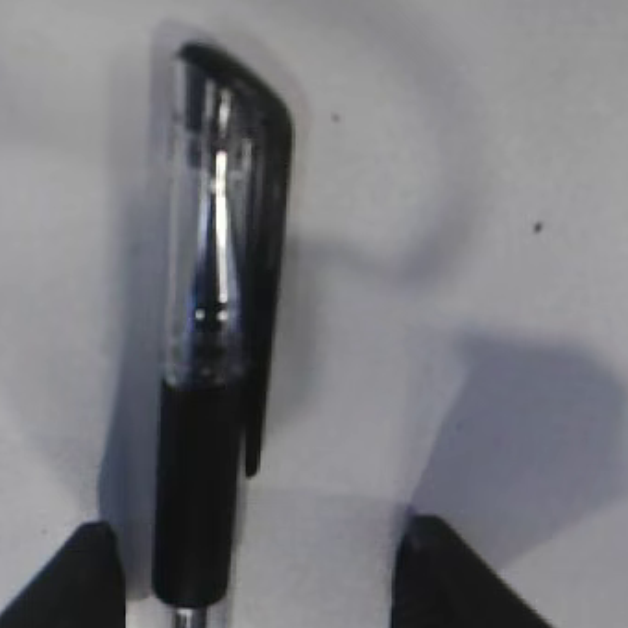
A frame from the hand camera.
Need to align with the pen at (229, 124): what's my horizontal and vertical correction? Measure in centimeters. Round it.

0 to the left / 6 up

